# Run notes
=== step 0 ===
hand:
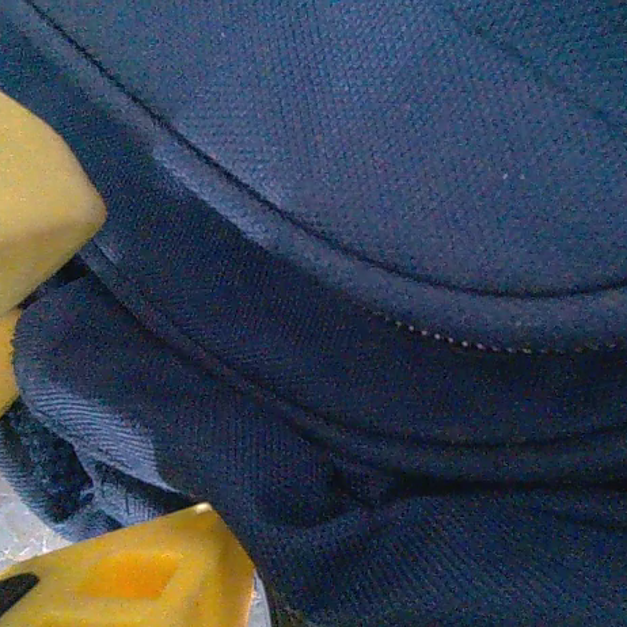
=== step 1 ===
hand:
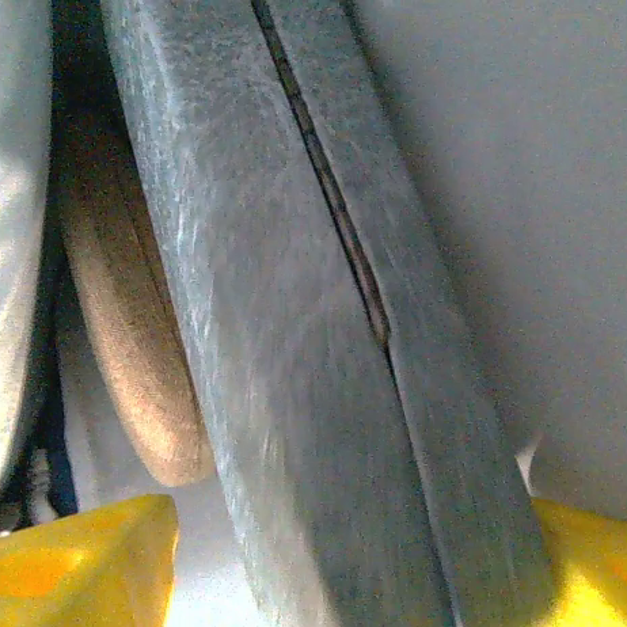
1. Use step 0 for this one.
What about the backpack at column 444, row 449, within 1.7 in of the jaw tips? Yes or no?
yes
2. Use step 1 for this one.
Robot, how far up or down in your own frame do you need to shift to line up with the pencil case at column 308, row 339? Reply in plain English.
In the gripper's frame, the pencil case at column 308, row 339 sits relative to its pointing line, up or down, at 1.5 in up.
